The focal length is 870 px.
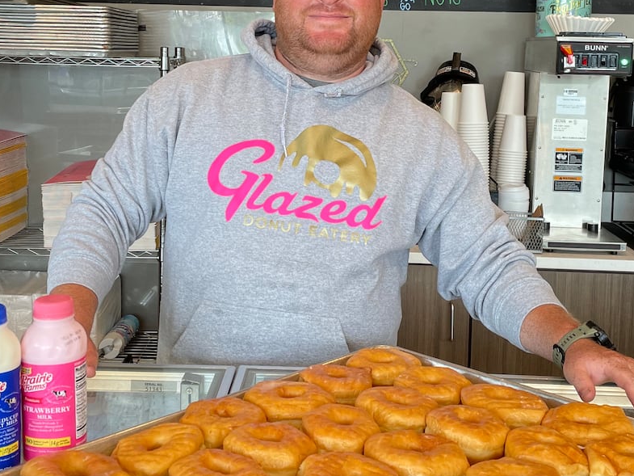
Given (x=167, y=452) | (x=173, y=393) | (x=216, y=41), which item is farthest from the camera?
(x=216, y=41)

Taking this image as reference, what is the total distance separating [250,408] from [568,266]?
2.03 metres

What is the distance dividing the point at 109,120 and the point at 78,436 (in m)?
2.79

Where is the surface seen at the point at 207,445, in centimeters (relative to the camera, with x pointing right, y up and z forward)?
(-14, -25, 110)

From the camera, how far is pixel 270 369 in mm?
1417

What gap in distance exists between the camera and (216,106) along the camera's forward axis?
6.27ft

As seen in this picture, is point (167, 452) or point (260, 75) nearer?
point (167, 452)

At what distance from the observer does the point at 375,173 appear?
6.11 feet

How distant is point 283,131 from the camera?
1875mm

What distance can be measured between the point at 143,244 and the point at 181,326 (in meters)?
1.38

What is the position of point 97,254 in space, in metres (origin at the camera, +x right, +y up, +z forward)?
(-0.43, -0.03, 1.70)

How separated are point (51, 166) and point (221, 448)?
115 inches

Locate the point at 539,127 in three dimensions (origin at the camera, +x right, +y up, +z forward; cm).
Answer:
(81, 41, 316)

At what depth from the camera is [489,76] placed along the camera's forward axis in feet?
11.9

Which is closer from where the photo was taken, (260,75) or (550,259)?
(260,75)

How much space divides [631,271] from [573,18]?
920 mm

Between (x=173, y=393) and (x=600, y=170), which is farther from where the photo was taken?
(x=600, y=170)

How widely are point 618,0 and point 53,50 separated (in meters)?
2.27

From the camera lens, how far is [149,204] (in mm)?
1918

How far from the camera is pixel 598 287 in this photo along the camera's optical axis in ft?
9.86

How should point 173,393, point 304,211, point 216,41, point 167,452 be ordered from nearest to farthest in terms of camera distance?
point 167,452 < point 173,393 < point 304,211 < point 216,41

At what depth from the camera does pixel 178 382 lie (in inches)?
53.4

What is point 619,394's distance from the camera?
1.36 m
